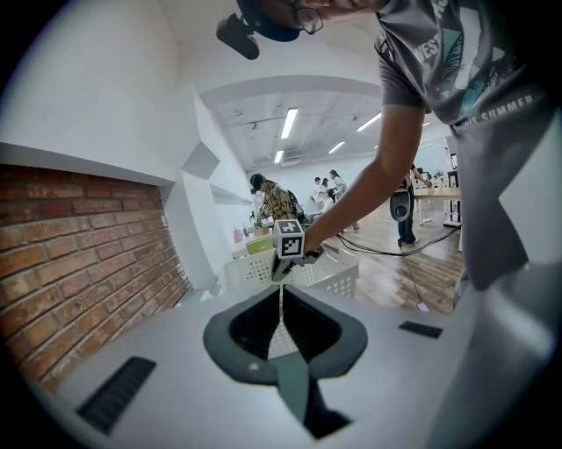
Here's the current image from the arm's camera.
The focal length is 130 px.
**The white basket located at <338, 279> — depth? Answer in meters. Answer in JSON.**
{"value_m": 0.24}

**Is the point at <241, 110> or is the point at <194, 244> the farther one from the camera? Answer in JSON.**
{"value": "point at <241, 110>"}

**Compute the depth of the point at <368, 234> in camera coordinates. Answer in meters. Answer in JSON.**
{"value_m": 2.60}

